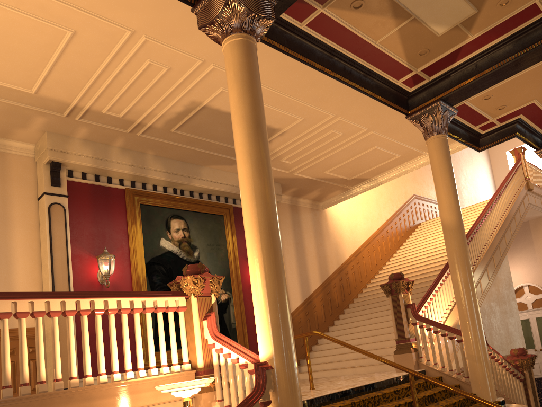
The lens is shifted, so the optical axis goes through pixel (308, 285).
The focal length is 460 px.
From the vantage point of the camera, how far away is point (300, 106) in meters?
8.00

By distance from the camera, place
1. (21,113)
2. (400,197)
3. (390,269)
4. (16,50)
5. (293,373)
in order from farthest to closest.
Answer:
(400,197)
(390,269)
(21,113)
(16,50)
(293,373)

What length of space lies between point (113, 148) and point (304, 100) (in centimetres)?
357

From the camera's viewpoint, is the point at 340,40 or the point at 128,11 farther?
the point at 340,40

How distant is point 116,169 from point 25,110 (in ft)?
5.61

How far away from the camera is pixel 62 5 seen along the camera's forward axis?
5149mm

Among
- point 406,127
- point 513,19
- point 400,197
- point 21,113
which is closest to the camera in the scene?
point 513,19

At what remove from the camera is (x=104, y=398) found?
4.30 meters

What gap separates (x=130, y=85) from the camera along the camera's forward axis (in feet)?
22.1

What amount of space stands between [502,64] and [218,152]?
5.30m

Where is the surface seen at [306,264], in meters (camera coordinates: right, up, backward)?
(-0.04, 0.58, -12.42)

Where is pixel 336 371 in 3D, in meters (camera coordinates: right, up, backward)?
(0.67, -1.86, -10.00)

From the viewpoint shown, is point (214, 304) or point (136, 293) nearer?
point (136, 293)

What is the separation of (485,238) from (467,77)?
5.37 meters

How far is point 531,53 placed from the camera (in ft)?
22.0

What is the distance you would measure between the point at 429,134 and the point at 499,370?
4205mm

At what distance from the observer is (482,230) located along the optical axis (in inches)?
461

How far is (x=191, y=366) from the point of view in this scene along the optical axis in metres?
5.16

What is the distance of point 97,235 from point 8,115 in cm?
225

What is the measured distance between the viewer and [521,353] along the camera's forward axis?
8548mm

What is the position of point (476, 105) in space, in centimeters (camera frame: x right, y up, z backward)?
(313, 339, -865)

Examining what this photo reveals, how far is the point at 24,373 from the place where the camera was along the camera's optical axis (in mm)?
3907

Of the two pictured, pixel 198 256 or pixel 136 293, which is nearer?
pixel 136 293
